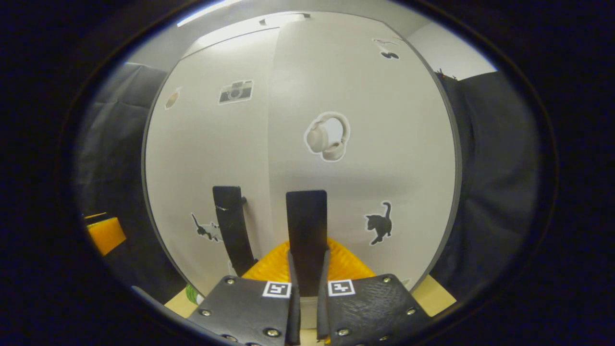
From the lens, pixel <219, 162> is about 151 millimetres away.
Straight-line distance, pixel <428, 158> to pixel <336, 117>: 127 millimetres.
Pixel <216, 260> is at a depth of 159 millimetres.
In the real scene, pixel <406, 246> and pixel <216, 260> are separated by 260 millimetres, point to point.
